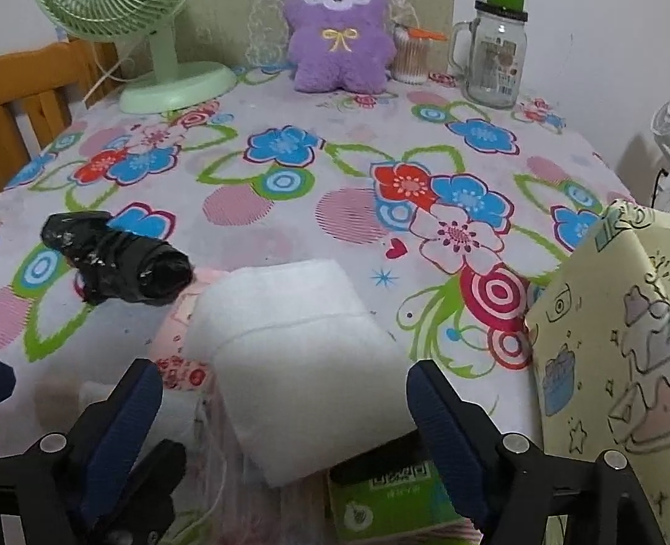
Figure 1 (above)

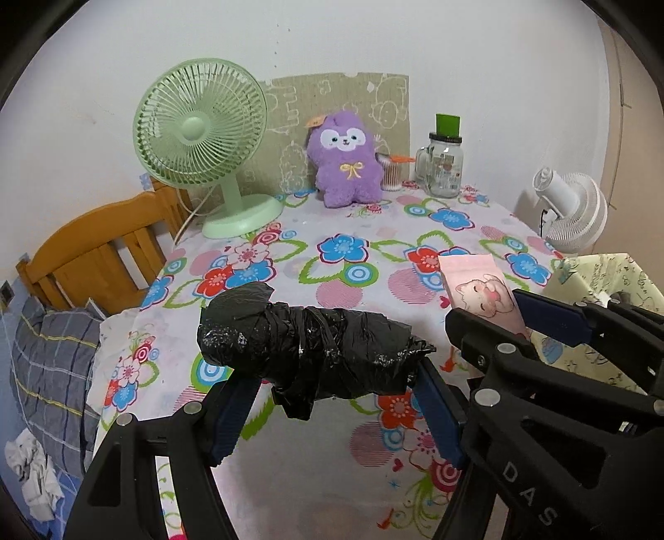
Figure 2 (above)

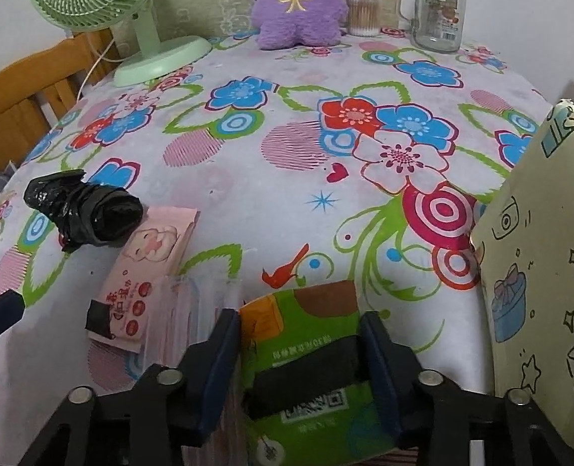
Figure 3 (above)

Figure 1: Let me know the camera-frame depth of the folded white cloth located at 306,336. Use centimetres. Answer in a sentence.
The distance between the lens and the folded white cloth located at 306,336 is 14.1 cm.

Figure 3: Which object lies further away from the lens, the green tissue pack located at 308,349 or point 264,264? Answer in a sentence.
Looking at the green tissue pack located at 308,349 and point 264,264, the one further back is point 264,264.

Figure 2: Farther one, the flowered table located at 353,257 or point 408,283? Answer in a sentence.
Out of the flowered table located at 353,257 and point 408,283, the one further from the camera is the flowered table located at 353,257.

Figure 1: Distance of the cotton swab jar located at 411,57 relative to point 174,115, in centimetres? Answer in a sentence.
Measured in 3D, the distance from point 174,115 to the cotton swab jar located at 411,57 is 32.7 cm.

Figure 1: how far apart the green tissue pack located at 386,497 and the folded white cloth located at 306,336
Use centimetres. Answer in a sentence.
As the crow flies, the green tissue pack located at 386,497 to the folded white cloth located at 306,336 is 6.9 cm.

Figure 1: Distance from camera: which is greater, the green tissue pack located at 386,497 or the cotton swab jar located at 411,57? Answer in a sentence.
For the green tissue pack located at 386,497 versus the cotton swab jar located at 411,57, the deeper object is the cotton swab jar.

